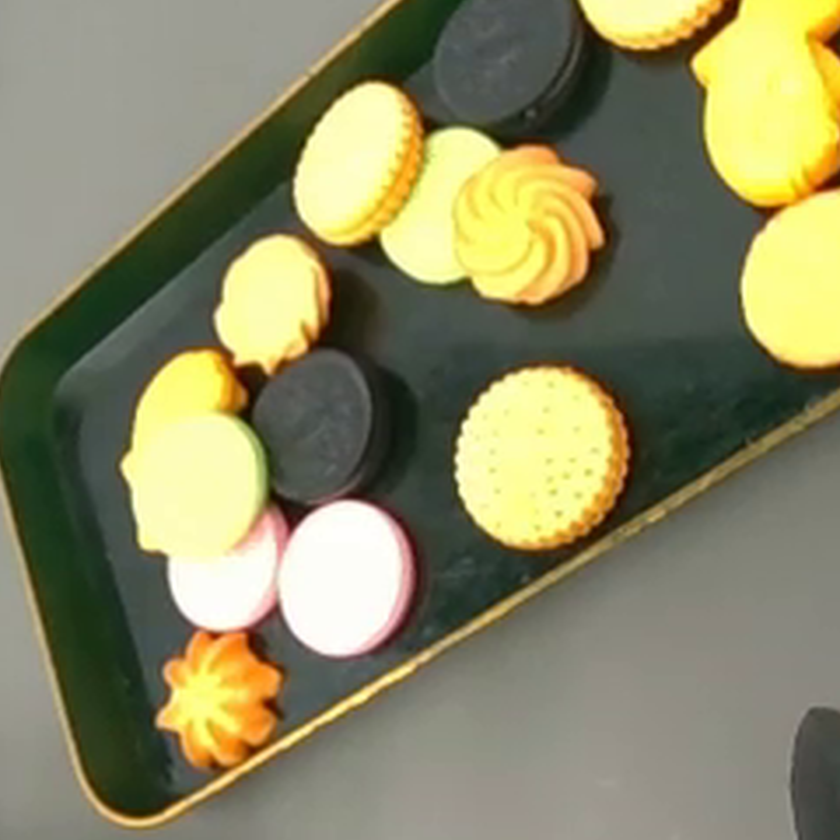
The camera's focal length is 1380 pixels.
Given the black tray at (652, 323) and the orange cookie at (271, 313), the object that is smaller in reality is the orange cookie.
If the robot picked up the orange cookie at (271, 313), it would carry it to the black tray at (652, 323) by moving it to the right in the frame.
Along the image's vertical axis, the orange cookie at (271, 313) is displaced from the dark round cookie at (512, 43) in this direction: down.
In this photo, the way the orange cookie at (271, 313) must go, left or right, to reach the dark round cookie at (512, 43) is right.
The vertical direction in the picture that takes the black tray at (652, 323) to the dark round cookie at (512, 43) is up.
